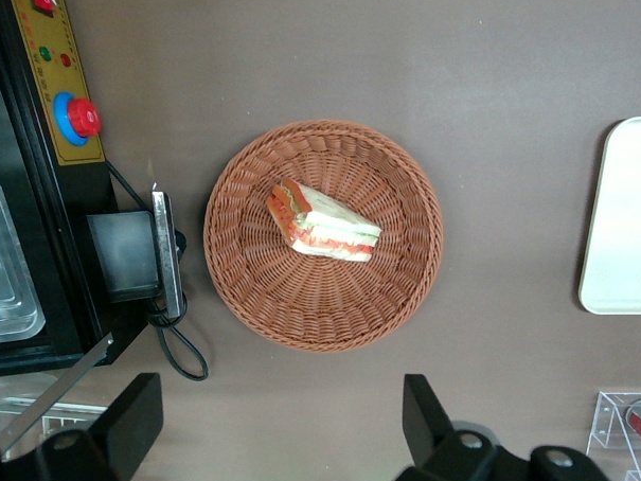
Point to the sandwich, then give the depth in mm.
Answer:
(323, 225), 429 mm

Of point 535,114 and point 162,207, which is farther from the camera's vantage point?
point 535,114

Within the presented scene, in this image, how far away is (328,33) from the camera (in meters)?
0.501

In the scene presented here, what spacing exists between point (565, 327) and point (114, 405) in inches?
24.98

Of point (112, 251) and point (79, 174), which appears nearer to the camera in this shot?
point (79, 174)

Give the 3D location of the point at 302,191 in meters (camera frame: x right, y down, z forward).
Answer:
(-0.020, -0.055, 0.463)

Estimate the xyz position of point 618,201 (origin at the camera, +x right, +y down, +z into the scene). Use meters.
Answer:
(0.395, -0.051, 0.547)

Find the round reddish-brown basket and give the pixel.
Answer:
(323, 307)

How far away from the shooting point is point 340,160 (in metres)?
0.523

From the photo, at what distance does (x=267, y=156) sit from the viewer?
498 mm

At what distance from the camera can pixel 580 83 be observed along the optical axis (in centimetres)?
51.4

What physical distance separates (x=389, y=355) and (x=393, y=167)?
278mm

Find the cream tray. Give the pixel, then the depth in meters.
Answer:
[621,221], 0.553 meters

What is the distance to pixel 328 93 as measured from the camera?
1.696 feet

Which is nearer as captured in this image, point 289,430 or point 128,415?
point 128,415

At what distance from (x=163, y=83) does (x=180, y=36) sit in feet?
0.194

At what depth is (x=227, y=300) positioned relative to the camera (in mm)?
525

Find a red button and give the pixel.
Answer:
(85, 118)

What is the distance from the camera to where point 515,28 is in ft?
1.639

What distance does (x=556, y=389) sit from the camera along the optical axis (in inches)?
24.33

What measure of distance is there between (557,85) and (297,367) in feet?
1.685
